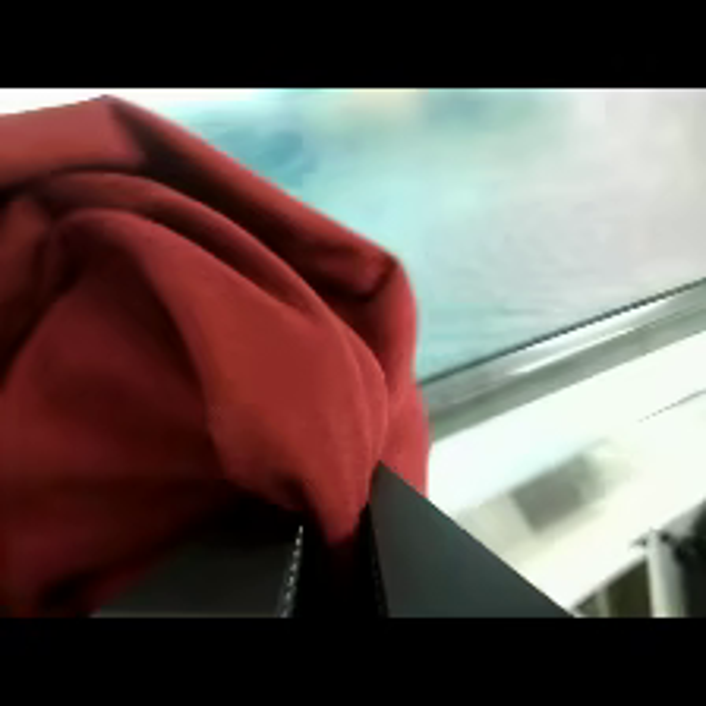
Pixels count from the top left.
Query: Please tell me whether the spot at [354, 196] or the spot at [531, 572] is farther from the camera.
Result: The spot at [531, 572]
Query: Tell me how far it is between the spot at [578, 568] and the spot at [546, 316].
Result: 0.146m
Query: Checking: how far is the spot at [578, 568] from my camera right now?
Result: 0.429m
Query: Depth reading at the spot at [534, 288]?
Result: 0.396m
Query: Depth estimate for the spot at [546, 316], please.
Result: 0.403m
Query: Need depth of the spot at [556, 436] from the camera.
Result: 0.414m
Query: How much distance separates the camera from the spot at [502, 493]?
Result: 0.399m
